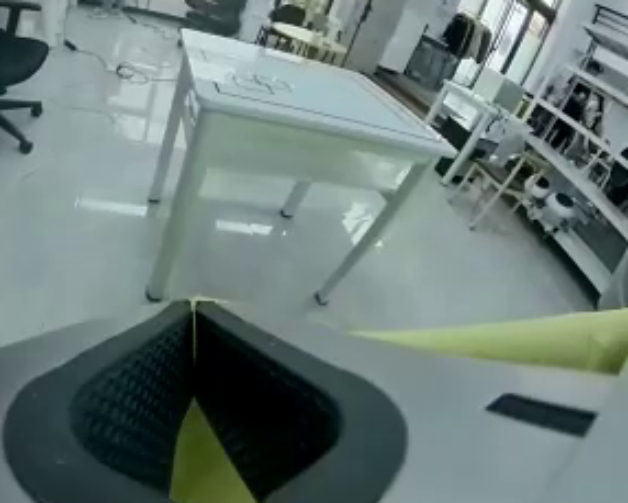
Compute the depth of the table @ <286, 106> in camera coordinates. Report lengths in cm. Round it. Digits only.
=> 73
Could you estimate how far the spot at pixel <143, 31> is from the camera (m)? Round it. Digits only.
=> 2.84
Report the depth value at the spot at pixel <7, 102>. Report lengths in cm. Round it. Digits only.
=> 102
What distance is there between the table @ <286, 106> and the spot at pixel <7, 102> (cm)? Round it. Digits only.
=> 148
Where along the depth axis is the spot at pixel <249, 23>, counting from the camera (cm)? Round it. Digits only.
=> 397
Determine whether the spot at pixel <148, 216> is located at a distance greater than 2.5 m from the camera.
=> no
